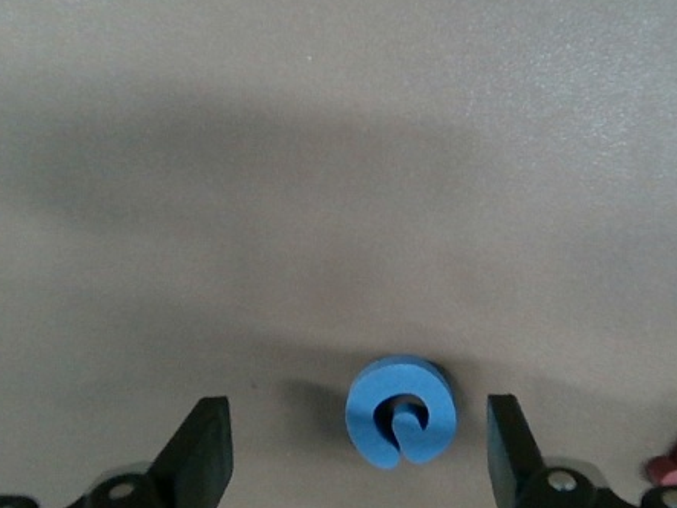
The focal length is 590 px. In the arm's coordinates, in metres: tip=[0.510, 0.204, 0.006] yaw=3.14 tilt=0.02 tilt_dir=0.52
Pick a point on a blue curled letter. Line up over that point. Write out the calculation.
Blue curled letter: pixel (401, 410)
Where the gripper would land: (359, 410)
Error right in the picture ≈ 0.011 m
Error up in the picture ≈ -0.001 m
Picture right, in the arm's axes = (cos(yaw), sin(yaw)) = (cos(3.14), sin(3.14)) = (-1.000, 0.002)
Picture up, in the arm's axes = (-sin(yaw), cos(yaw)) = (-0.002, -1.000)
Move = error right · picture right + error up · picture up = 0.011 · (-1.000, 0.002) + (-0.001) · (-0.002, -1.000) = (-0.011, 0.001) m
New position = tip + move = (0.510, 0.204) + (-0.011, 0.001) = (0.499, 0.205) m
Distance to move = √((-0.011)² + 0.001²) = 0.011 m
Lined up already (within 0.02 m)? 0.011 < 0.02, so yes
